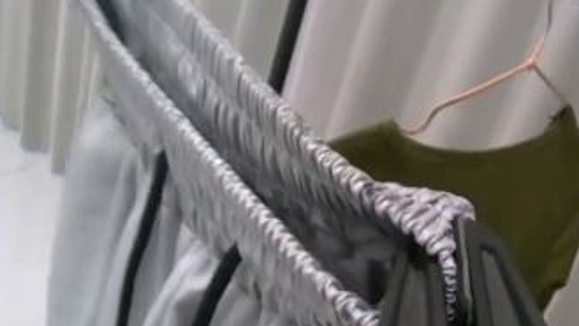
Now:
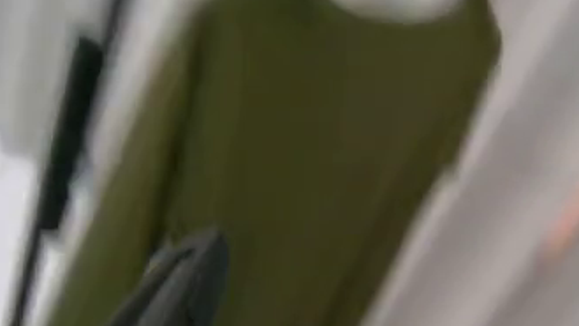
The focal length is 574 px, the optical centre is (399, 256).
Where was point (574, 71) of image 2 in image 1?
out of view
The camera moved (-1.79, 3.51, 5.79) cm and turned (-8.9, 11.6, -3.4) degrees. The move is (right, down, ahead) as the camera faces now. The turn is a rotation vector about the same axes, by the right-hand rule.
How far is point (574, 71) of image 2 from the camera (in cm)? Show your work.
In image 1: out of view, so can't triangulate
Estimated depth ~ 103.4 cm
